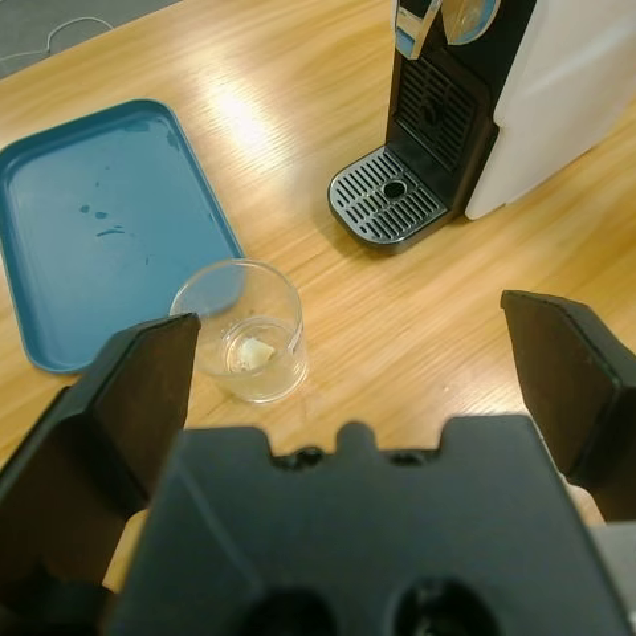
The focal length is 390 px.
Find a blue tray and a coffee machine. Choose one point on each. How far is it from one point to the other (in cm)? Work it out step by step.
Blue tray: pixel (107, 212), depth ~ 33.5 cm
Coffee machine: pixel (509, 86), depth ~ 21.4 cm
Gap in the image plane ~ 29.4 cm
Depth gap = 33.5 - 21.4 = 12.1 cm
Straight-line distance = sqrt(gap in the image plane**2 + depth gap**2) = sqrt(29.4**2 + 12.1**2) = 31.8 cm
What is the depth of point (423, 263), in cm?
32.8
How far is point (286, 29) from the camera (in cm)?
42.2
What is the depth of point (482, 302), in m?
0.316
